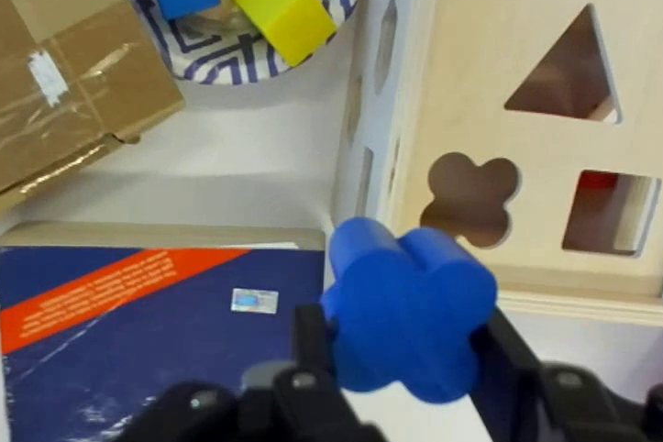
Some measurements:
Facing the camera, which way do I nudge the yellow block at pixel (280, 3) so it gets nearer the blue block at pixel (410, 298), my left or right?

left

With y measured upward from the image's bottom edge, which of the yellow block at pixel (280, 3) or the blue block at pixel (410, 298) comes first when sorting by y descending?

the yellow block

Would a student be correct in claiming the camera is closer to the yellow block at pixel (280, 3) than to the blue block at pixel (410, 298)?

no

